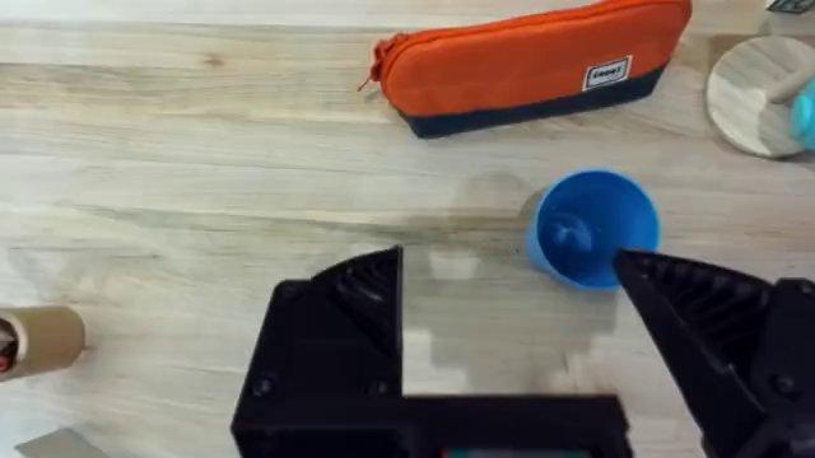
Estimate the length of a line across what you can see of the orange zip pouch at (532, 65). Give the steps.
Actual size ≈ 22.3 cm
Endpoints: (383, 91), (676, 42)
Size in the image = √((676 − 383)² + (91 − 42)²) = 297 px
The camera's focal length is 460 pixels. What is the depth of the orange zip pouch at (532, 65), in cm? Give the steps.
Distance from the camera = focal length × actual size ÷ size in the image = 460 × 22.3 ÷ 297 = 34.5 cm
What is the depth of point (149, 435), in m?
0.404
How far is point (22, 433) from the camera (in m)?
0.416
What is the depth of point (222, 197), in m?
0.423
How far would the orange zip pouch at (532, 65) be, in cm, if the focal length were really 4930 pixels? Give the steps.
Distance from the camera = focal length × actual size ÷ size in the image = 4930 × 22.3 ÷ 297 = 370.2 cm
